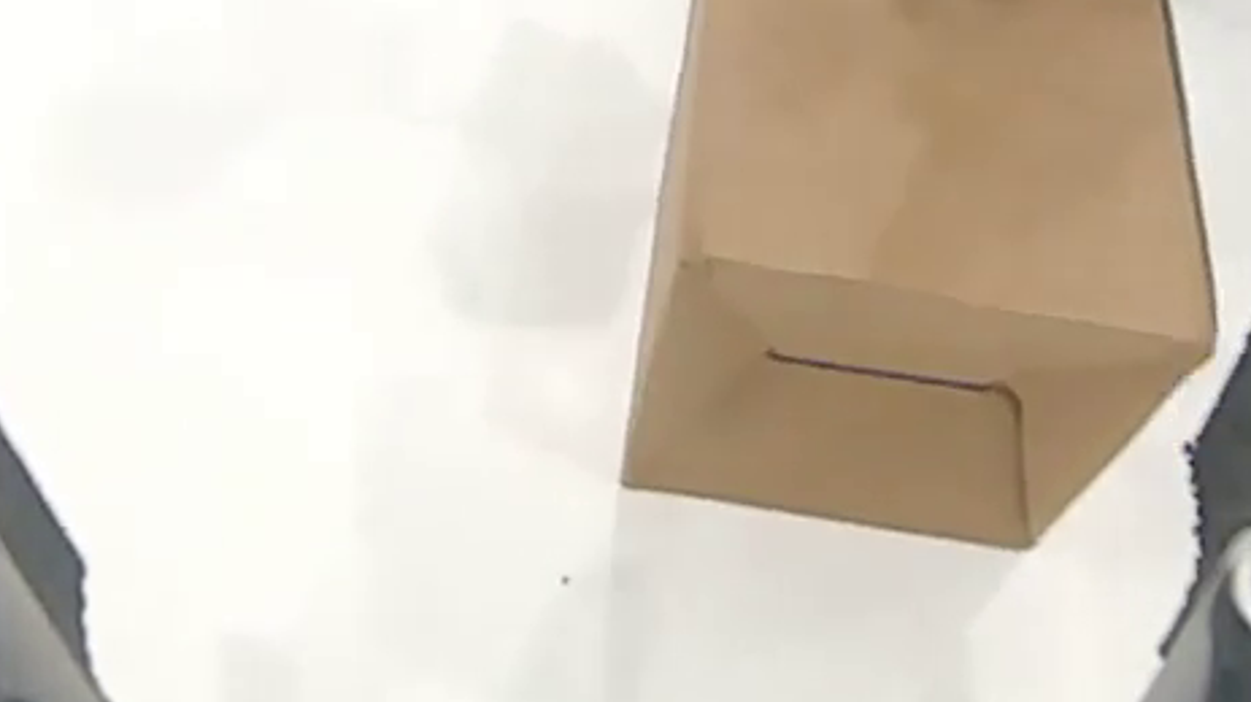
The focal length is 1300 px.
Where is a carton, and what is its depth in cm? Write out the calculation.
Location: (914, 195)
Endpoints: (665, 162), (1207, 245)
Size in pixels = √((1207 − 665)² + (245 − 162)²) = 548 px
True size ≈ 8.4 cm
Depth = focal length × true size / size in pixels = 1300 × 8.4 / 548 = 19.9 cm
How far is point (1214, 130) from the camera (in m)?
0.324
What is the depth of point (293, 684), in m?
0.217
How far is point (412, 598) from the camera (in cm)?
22.9
